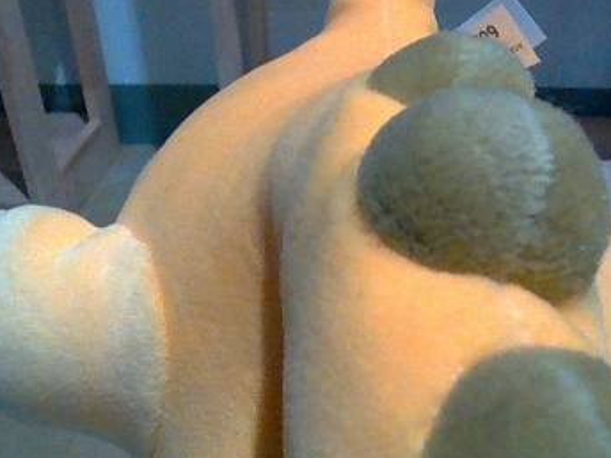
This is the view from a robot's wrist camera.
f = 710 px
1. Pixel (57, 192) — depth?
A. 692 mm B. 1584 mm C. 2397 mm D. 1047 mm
D.
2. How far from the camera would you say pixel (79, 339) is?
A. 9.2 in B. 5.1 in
B.
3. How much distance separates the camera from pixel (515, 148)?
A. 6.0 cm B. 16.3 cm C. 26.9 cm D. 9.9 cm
A.
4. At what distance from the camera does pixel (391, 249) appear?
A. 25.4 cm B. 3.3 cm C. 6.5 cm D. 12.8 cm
C.
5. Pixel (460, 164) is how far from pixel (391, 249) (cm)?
1.0 cm
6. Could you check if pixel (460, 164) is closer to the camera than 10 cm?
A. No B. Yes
B.
